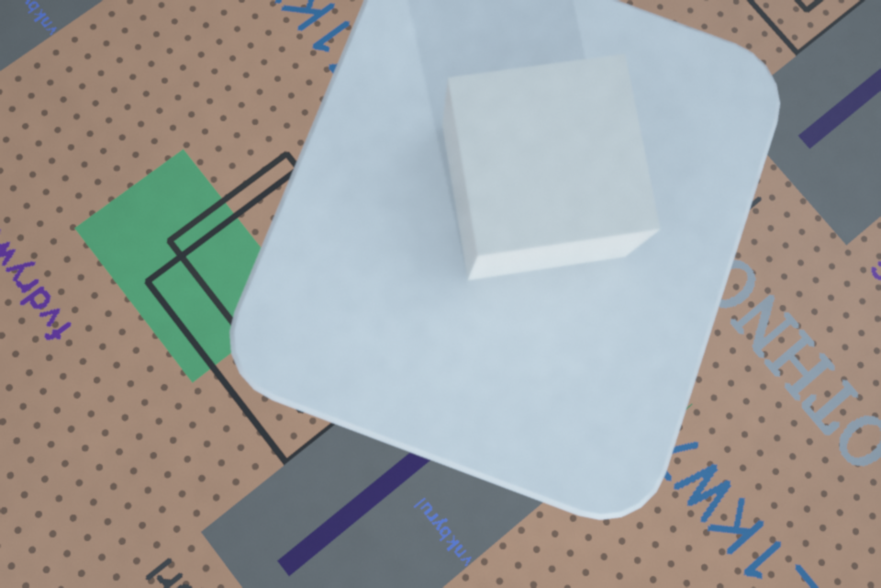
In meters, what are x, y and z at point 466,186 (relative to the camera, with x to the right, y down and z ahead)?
(0.004, -0.017, 0.131)

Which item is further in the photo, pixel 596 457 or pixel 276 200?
pixel 276 200

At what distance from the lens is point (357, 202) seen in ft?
0.498

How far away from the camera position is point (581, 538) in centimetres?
33.3

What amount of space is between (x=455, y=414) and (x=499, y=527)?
0.657ft

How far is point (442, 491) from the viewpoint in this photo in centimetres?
33.4

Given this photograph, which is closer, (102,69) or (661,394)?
(661,394)

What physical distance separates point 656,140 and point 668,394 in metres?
0.047

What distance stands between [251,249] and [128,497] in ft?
0.355

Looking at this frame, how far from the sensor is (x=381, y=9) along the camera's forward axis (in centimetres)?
15.8

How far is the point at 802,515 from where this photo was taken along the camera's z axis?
338 millimetres

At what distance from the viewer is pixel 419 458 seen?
0.336 m

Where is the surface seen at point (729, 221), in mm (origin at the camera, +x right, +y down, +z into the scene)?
(53, -13, 154)

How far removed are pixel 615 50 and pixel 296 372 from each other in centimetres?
8.3

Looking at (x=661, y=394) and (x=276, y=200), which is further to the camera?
(x=276, y=200)

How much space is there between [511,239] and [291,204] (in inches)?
1.73

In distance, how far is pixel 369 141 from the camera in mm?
154

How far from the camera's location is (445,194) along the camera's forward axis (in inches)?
6.01

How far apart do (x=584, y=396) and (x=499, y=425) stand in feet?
0.052

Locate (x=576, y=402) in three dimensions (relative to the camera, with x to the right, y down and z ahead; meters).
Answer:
(0.024, 0.019, 0.148)

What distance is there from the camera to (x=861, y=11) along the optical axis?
37.3 centimetres
